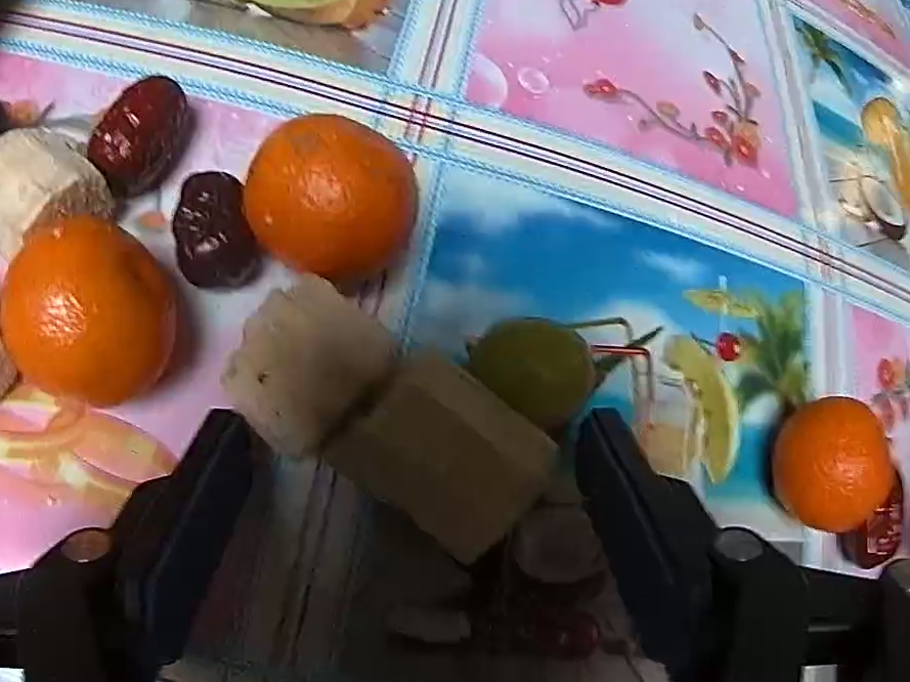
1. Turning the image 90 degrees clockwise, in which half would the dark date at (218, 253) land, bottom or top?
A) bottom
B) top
B
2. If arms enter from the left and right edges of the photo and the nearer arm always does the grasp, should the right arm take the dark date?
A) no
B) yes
A
